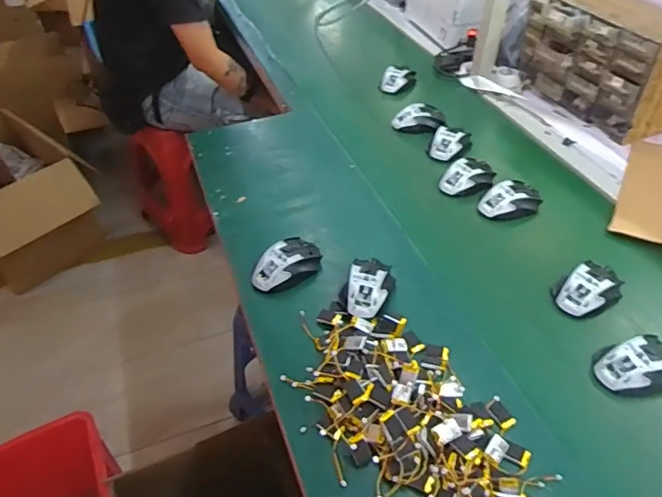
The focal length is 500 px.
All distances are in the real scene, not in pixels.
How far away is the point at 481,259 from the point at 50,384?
1.567 metres

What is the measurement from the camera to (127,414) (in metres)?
1.529

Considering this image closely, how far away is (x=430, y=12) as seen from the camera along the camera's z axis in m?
1.440

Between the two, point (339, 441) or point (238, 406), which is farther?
point (238, 406)

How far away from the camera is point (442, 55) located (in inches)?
54.80

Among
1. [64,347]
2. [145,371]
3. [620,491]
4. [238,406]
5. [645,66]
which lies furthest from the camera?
[64,347]

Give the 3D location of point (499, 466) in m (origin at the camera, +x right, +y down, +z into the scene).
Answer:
(0.191, 0.247, 0.571)

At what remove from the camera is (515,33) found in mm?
1271

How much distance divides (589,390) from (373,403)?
0.948ft

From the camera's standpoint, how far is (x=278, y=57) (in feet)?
4.643

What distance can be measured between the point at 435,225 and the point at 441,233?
2.4 centimetres

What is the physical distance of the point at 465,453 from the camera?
564mm

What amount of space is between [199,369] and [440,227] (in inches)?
38.20

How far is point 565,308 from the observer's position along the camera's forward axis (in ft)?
2.466

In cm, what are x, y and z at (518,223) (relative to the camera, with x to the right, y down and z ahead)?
(33.6, -4.4, 90.3)

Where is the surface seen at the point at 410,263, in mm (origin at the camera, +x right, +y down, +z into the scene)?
(131, 25, 835)

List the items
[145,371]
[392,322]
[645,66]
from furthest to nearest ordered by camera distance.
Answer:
[145,371] → [645,66] → [392,322]

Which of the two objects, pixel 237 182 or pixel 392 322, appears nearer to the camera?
pixel 392 322

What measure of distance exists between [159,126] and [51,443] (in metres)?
0.986

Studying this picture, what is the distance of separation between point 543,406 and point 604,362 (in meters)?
0.112

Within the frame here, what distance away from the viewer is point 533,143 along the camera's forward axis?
1.075m

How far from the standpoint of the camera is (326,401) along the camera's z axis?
2.085ft

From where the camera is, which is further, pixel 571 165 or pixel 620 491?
pixel 571 165
